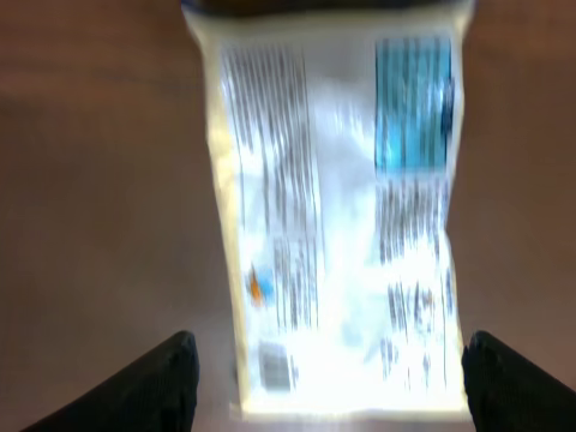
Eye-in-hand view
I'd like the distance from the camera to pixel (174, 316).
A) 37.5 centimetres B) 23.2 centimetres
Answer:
B
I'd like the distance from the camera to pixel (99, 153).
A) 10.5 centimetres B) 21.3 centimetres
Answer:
B
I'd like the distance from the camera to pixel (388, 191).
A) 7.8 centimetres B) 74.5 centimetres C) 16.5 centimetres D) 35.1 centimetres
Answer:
C
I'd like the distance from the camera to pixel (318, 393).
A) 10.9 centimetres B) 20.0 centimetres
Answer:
B
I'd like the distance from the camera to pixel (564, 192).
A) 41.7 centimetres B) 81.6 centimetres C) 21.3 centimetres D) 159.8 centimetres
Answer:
C
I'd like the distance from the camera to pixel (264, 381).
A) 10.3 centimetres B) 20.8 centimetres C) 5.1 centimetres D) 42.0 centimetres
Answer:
B
